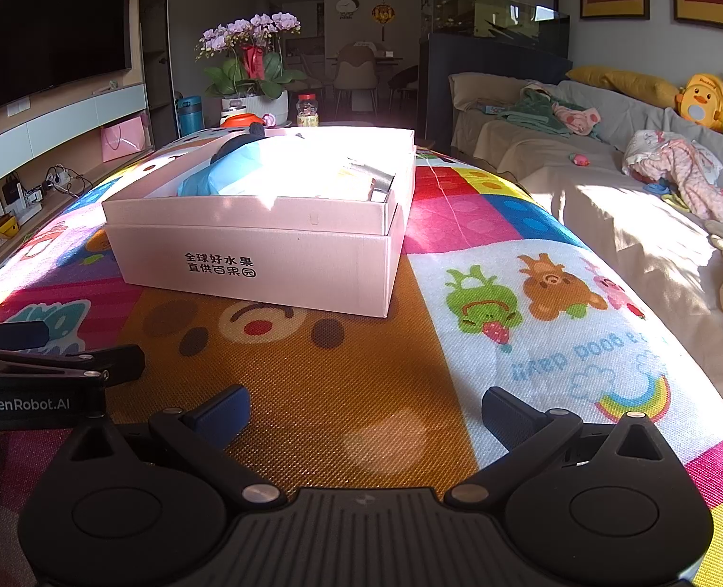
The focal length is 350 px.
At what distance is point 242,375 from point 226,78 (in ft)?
4.378

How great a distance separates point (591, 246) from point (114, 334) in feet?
2.861

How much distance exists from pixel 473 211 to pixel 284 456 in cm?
26.3

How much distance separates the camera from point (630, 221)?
1.919ft

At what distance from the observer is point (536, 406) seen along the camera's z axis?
0.478ft

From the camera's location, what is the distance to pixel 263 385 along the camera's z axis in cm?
16.0

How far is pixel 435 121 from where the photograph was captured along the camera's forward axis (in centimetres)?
202.9

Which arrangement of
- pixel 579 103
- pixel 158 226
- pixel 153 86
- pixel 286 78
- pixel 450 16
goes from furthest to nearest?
pixel 153 86 → pixel 450 16 → pixel 579 103 → pixel 286 78 → pixel 158 226

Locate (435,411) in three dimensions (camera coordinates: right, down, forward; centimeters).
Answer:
(3.3, 5.3, 14.9)

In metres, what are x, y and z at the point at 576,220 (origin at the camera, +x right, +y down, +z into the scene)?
(0.536, -0.186, 0.753)

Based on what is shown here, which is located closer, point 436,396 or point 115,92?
point 436,396

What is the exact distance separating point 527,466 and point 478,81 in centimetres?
214.7

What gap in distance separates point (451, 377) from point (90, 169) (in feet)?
8.553

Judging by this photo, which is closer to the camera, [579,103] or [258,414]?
[258,414]

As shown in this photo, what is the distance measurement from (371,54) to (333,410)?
4.134m

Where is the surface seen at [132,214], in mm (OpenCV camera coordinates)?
(-149, -52, 192)

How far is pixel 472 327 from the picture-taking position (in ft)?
0.636

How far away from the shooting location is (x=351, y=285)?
0.621 ft

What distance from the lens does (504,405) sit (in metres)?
0.107

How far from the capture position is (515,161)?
43.64 inches

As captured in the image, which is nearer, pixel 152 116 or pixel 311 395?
pixel 311 395

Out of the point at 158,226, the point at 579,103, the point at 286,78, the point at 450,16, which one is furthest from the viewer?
the point at 450,16

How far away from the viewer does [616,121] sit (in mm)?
1193
